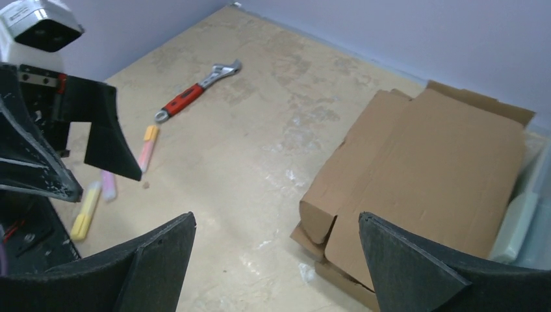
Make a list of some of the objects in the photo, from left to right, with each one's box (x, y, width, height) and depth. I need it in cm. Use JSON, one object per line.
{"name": "yellow marker", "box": [70, 181, 31, 59], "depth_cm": 50.6}
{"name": "red adjustable wrench", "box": [155, 60, 87, 64], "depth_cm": 70.8}
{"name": "brown cardboard box", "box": [291, 81, 243, 229], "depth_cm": 41.6}
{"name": "clear plastic container", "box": [489, 135, 62, 132], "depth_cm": 28.4}

